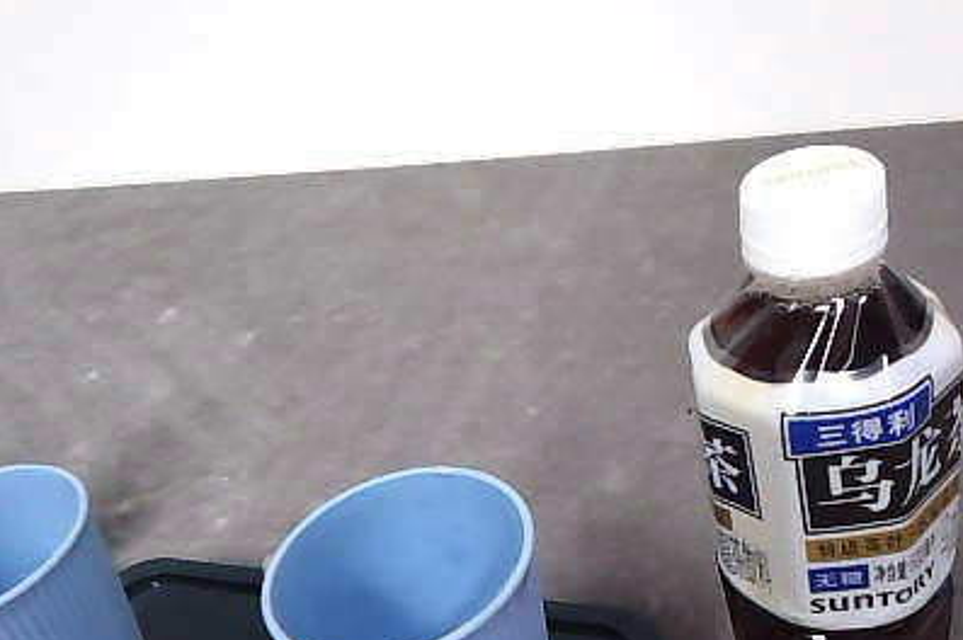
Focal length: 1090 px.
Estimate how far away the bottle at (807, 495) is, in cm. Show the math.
Real span ~ 5.8 cm
Opposite edges: (710, 507), (958, 477)
Span in the image = sqrt((958 - 710)**2 + (507 - 477)**2) = 250 px
Depth = focal length * real span / span in the image = 1090 * 5.8 / 250 = 25.3 cm
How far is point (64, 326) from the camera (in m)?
0.730
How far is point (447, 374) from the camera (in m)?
0.583
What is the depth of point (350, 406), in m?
0.583
